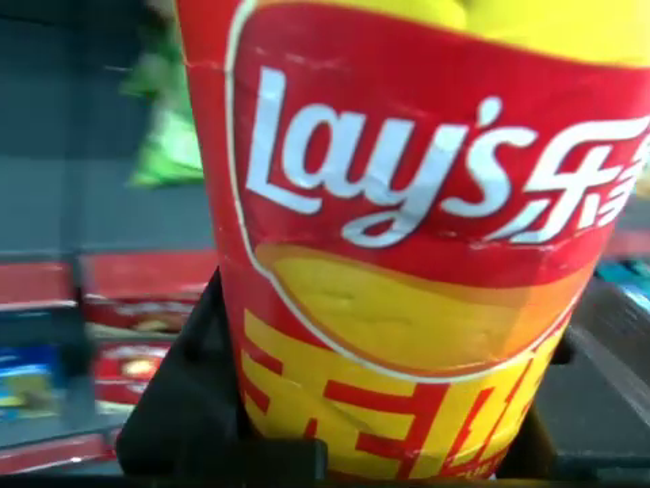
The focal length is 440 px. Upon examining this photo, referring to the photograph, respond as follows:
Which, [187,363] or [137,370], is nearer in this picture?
[187,363]

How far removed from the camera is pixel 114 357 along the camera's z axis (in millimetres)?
632

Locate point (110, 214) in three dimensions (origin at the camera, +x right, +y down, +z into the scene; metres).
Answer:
(-0.198, -0.027, 0.412)

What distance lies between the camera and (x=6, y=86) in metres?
0.490

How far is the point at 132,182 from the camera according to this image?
17.63 inches

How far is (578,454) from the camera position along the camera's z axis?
0.223 feet

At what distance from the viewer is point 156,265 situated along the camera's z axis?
401 millimetres

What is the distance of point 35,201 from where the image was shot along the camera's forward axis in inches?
15.80

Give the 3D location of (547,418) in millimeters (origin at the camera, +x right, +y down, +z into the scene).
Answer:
(36, 29, 73)

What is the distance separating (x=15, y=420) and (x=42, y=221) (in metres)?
0.421

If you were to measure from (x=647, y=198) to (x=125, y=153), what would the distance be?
791mm

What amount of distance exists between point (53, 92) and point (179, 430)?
21.74 inches

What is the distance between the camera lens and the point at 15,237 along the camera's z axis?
0.370 m

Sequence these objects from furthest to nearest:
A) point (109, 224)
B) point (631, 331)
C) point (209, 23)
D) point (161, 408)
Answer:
1. point (631, 331)
2. point (109, 224)
3. point (161, 408)
4. point (209, 23)

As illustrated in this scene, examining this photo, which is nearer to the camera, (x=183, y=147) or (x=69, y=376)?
(x=183, y=147)

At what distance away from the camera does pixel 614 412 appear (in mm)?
75

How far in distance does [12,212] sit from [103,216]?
70 mm

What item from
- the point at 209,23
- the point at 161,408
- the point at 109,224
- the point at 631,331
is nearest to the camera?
the point at 209,23

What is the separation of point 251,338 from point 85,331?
79.4 cm

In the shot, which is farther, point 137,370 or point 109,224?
point 137,370

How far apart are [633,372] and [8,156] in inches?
31.89

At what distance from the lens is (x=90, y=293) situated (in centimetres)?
38.5

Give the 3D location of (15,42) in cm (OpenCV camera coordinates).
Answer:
(-34.0, -22.1, 49.1)
